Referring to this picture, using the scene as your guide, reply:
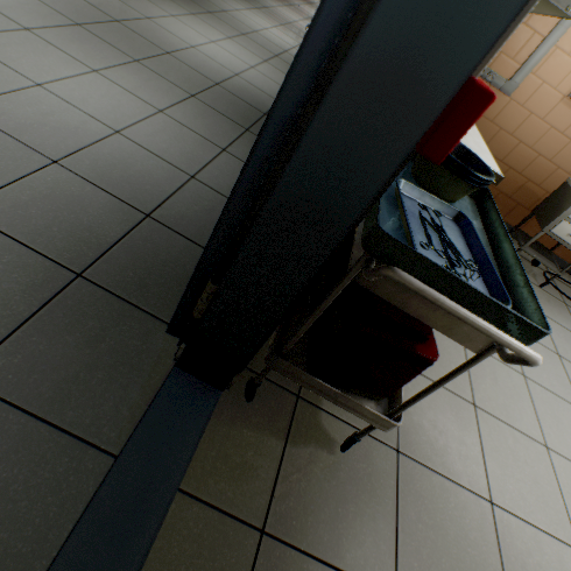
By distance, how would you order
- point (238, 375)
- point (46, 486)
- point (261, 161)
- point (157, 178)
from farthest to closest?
1. point (157, 178)
2. point (238, 375)
3. point (46, 486)
4. point (261, 161)

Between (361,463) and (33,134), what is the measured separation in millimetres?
2153

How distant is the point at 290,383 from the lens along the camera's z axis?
1602 millimetres

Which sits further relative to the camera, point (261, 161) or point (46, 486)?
point (46, 486)

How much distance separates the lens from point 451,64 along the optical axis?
2.01 ft

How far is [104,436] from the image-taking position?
1.16m

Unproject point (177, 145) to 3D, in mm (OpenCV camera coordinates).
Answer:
(-693, -908, 2354)

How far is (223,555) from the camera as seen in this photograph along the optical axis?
1.12m

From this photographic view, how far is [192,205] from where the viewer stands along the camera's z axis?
2042 millimetres

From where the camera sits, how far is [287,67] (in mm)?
4674

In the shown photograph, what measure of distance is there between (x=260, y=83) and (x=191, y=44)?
761 mm

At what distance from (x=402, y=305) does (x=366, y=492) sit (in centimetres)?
84

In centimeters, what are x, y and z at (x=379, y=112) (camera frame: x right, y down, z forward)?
(18, -33, 68)

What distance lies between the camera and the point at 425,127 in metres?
0.68

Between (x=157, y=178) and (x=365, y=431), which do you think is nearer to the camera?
(x=365, y=431)

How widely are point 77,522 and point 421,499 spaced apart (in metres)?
1.24

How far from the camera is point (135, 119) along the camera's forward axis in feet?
7.61

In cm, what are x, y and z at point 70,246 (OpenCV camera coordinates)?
(-88, -16, 152)

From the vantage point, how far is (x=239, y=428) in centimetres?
138

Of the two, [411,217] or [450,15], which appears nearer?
[450,15]

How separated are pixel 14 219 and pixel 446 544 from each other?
82.9 inches

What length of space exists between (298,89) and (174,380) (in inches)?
40.7

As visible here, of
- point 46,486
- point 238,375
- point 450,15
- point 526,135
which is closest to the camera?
point 450,15
